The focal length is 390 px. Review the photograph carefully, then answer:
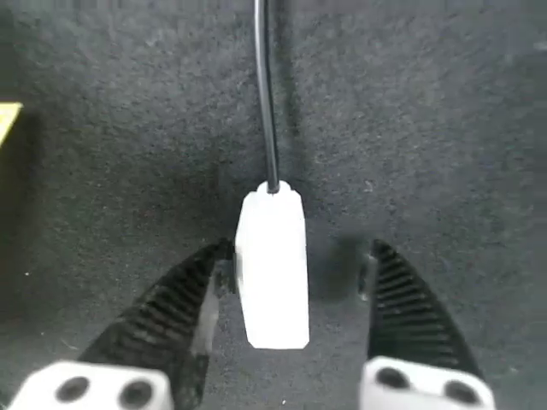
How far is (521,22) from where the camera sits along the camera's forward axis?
0.100 m

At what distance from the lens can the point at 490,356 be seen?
17.2 cm

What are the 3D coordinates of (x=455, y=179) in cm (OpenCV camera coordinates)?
(6.0, -0.6, 12.6)

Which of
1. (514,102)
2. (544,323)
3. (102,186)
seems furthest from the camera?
(544,323)

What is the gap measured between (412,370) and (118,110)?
10.6 cm

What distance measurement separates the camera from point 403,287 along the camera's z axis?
105 mm

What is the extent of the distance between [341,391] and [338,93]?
0.492 feet

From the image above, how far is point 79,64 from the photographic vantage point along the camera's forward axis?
11.3 cm

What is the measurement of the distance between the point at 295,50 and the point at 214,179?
0.049 m

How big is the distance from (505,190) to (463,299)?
1.98 inches

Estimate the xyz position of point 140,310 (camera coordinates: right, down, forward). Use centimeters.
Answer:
(-3.1, 2.7, 9.5)

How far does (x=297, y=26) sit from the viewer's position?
10.4 centimetres

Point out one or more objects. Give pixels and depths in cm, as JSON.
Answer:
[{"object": "white plug", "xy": [272, 264], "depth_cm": 12.1}]

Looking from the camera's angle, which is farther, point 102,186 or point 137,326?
point 102,186

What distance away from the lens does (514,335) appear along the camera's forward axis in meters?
0.164

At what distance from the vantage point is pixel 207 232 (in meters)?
0.144

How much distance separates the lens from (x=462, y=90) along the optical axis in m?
0.110

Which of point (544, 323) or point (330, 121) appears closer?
point (330, 121)
